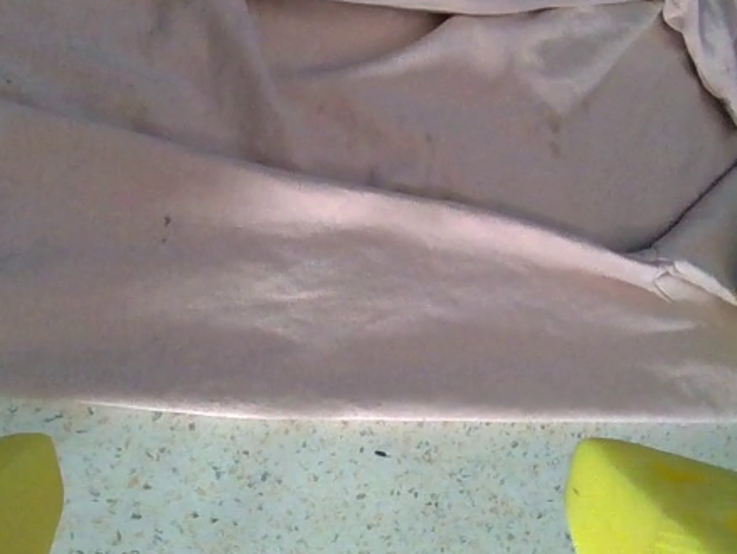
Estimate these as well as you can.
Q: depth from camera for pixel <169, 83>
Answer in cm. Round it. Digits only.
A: 25
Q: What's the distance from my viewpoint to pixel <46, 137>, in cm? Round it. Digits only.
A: 23
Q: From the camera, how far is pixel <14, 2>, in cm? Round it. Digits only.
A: 22
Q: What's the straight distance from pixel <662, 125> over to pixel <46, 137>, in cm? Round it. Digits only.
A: 35
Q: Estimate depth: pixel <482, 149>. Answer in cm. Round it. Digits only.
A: 34
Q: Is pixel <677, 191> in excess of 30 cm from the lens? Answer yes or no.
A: Yes.
